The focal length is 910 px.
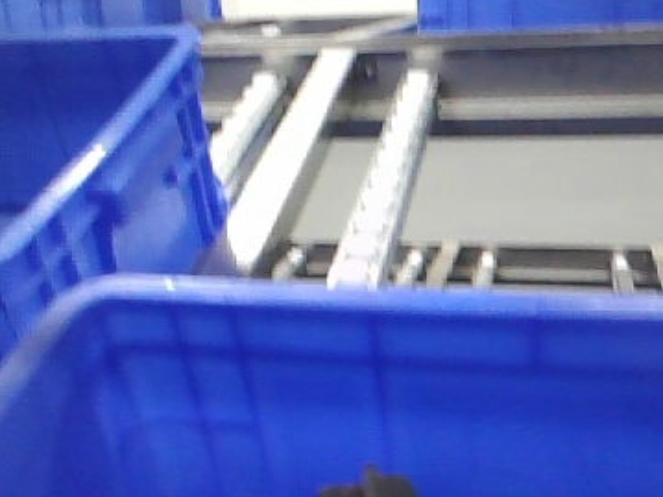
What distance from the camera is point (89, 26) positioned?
1.531 metres

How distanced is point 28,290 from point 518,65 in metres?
0.700

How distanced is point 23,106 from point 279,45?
392 millimetres

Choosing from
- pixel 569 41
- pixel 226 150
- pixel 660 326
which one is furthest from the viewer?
pixel 569 41

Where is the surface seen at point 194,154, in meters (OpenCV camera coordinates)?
(-0.103, -0.071, 0.697)

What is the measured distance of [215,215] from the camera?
743 mm

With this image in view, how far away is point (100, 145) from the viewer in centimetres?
56.0

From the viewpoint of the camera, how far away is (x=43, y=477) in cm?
38.4

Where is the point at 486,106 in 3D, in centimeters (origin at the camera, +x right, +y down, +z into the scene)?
(17.9, -16.3, 105.5)

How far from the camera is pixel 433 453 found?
0.431 meters

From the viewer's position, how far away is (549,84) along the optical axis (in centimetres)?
103.4

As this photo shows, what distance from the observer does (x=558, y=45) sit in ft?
3.323

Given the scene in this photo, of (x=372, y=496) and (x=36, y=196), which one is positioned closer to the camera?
(x=372, y=496)

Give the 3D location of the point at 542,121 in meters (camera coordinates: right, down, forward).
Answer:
(0.239, -0.144, 1.039)

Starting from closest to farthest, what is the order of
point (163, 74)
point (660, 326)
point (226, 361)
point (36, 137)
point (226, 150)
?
point (660, 326)
point (226, 361)
point (163, 74)
point (36, 137)
point (226, 150)

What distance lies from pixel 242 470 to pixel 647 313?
0.220 m

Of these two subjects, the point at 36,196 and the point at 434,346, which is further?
the point at 36,196

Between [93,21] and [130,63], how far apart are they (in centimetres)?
86.6

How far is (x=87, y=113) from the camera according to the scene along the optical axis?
76.5cm

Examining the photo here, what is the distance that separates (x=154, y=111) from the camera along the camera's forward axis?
0.620 meters

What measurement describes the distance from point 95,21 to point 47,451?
1.268 meters

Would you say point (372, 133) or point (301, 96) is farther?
point (372, 133)

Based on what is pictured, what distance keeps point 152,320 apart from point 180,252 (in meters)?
0.258
